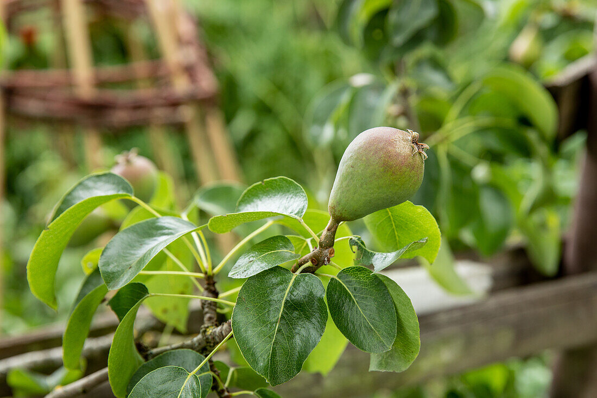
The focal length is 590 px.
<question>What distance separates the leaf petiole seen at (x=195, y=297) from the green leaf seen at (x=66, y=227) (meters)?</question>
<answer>I get 0.069 meters.</answer>
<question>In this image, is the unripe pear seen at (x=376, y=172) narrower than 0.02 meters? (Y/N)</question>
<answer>N</answer>
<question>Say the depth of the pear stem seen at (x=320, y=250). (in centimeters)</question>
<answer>Depth: 26.0 centimeters.</answer>
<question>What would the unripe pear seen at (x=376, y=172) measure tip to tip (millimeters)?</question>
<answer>I make the unripe pear seen at (x=376, y=172) about 50 millimeters.</answer>
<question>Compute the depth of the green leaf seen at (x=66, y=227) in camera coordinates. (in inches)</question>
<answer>The green leaf seen at (x=66, y=227) sits about 10.9 inches away.</answer>
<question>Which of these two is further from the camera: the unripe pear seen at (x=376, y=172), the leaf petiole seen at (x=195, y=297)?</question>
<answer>The leaf petiole is further away.</answer>
